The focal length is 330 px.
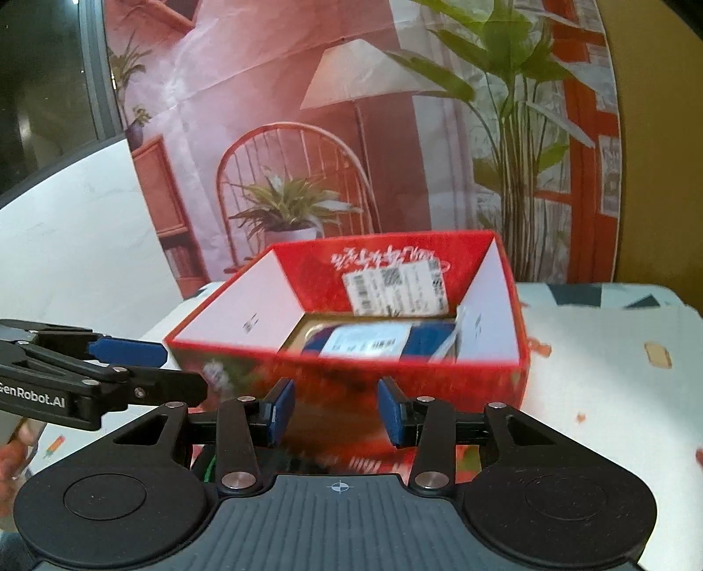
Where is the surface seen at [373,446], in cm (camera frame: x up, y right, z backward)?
(-11.3, 2.9, -24.9)

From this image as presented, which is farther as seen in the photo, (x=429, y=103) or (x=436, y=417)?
(x=429, y=103)

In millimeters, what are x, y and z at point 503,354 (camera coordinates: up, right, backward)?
(-33, 113, -202)

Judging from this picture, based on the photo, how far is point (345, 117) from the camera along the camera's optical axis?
21.95 inches

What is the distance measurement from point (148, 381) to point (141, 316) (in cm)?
120.9

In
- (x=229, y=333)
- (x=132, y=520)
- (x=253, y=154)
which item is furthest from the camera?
(x=253, y=154)

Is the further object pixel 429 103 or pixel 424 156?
pixel 424 156

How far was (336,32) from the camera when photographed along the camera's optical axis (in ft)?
1.496

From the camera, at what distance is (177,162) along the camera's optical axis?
2.498 feet

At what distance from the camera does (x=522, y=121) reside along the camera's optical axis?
42.9 cm

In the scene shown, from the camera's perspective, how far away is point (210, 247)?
0.881 metres

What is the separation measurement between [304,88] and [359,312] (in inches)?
18.17

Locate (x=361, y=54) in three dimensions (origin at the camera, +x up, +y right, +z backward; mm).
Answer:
(461, 44, -469)

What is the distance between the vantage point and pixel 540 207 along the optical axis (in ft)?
1.630

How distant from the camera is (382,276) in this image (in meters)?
0.418

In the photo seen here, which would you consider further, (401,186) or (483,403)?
(401,186)

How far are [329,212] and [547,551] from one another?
2.305 ft

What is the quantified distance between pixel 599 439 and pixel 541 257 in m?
0.423

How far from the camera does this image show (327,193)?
66.6 centimetres

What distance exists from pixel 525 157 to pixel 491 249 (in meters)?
0.285

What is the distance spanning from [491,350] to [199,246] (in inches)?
34.23

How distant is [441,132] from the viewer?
0.507 meters

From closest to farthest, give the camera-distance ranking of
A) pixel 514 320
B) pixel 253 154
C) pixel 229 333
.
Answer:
pixel 514 320 < pixel 229 333 < pixel 253 154
